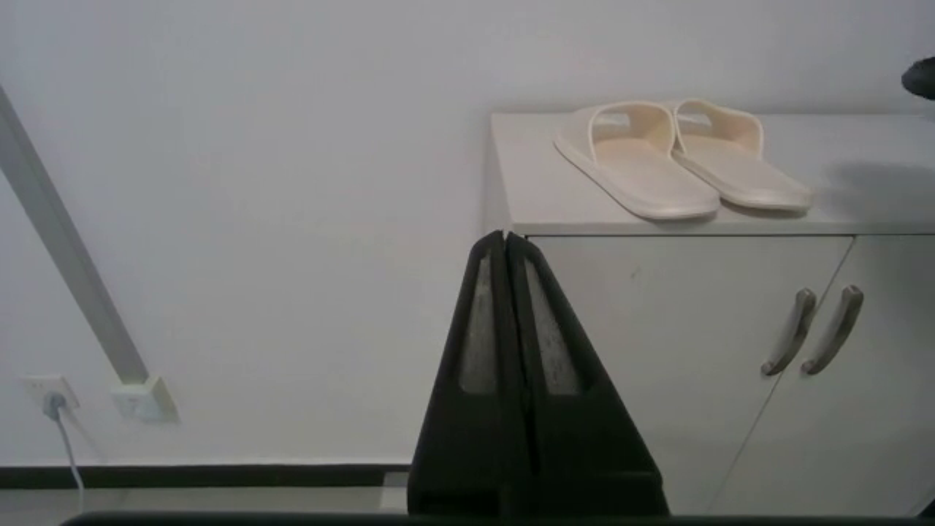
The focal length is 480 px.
When the handle is spotted before the white wall socket during a straight side-to-side glance across the photo, toward which side, right or left, is the glance moving?
left
Which object has less sideways clearance from the picture's left border, the white wall socket or the handle?
the white wall socket
